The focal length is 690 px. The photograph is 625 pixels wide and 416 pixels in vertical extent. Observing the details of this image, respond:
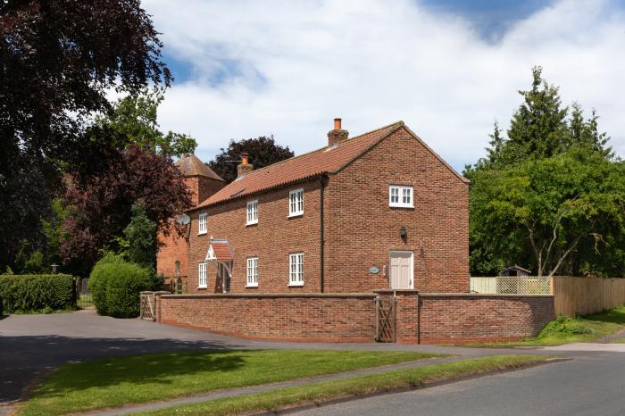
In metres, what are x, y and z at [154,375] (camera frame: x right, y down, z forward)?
(-3.40, 3.61, 14.95)

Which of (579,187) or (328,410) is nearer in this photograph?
(328,410)

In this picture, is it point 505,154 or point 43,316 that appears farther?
point 505,154

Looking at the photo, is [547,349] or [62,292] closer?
[547,349]

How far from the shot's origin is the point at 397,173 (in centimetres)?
2981

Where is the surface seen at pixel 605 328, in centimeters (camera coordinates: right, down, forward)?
(1341, 549, 3167)

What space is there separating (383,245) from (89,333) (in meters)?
12.1

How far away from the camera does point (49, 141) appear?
1619 centimetres

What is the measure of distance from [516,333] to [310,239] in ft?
29.8

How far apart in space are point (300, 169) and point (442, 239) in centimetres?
789

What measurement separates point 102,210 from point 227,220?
1122 centimetres

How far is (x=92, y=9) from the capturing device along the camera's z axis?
50.0 ft

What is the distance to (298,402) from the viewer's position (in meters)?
11.2

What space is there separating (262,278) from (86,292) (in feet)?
86.3

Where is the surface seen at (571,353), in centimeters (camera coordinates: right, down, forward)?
(762, 426, 2036)

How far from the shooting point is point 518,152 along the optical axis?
2216 inches

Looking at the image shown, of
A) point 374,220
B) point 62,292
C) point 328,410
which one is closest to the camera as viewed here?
point 328,410

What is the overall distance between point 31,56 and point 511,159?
47.1 metres

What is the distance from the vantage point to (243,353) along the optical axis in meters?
19.2

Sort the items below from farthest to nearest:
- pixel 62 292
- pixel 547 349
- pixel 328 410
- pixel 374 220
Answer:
1. pixel 62 292
2. pixel 374 220
3. pixel 547 349
4. pixel 328 410

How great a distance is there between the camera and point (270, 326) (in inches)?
935

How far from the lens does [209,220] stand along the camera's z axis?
131ft

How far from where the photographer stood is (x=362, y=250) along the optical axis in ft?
93.8
